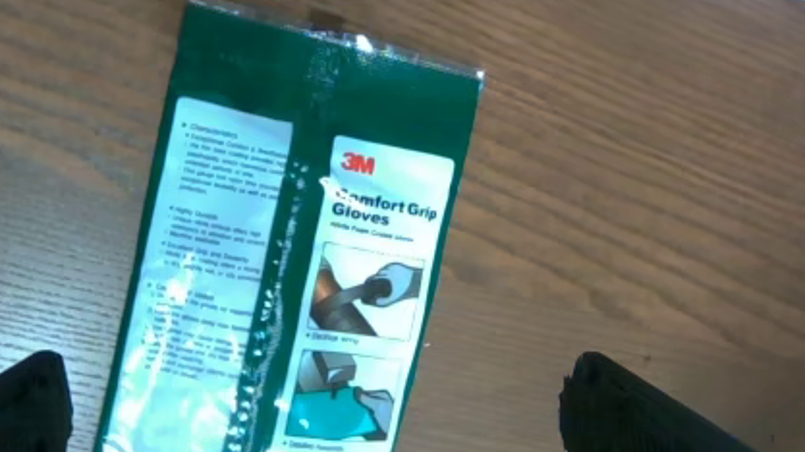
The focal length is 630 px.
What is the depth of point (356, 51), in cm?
28.2
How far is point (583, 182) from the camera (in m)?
0.33
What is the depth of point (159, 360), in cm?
26.7
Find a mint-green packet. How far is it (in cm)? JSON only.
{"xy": [317, 124], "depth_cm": 27.6}
